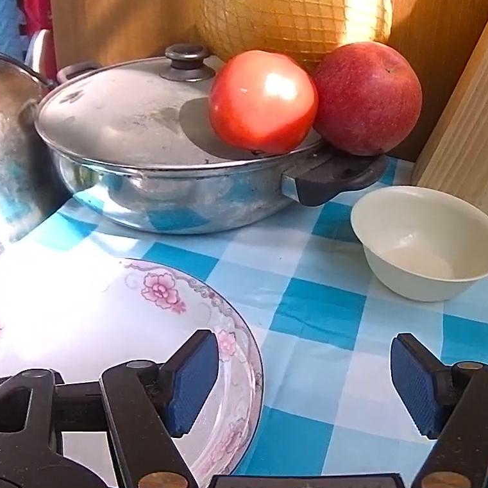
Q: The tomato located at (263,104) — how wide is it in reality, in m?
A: approximately 0.068 m
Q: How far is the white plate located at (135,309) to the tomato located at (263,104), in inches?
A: approximately 5.8 in
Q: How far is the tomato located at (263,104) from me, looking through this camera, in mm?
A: approximately 276 mm
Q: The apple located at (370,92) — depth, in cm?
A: approximately 30.7 cm
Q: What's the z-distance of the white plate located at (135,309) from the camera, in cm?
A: approximately 28.0 cm
